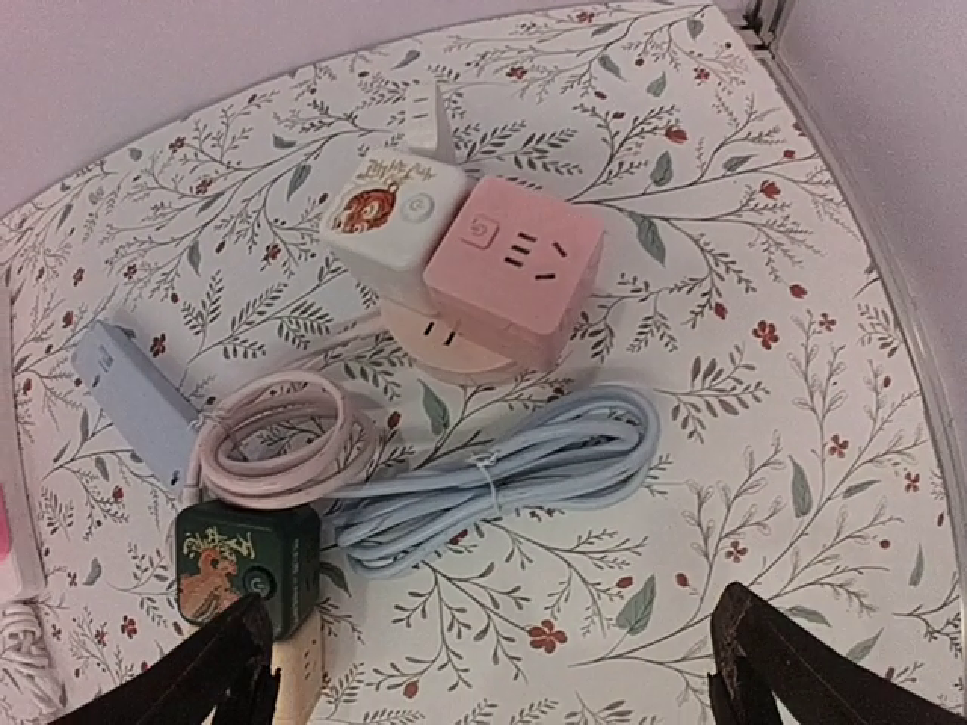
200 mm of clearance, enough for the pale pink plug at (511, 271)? Yes.
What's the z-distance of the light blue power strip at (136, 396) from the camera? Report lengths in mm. Around 275 mm.
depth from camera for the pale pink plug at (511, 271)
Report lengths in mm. Around 204 mm.
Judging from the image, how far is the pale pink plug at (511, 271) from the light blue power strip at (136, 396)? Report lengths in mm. Around 249 mm.
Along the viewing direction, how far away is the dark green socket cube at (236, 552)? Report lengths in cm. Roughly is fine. Around 19 cm.
